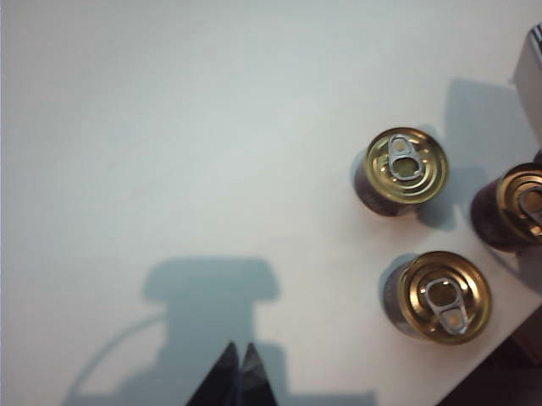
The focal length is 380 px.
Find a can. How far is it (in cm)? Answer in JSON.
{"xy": [437, 295], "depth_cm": 22.6}
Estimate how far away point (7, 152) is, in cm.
28.6
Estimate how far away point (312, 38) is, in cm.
31.9
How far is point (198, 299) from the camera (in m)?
0.26
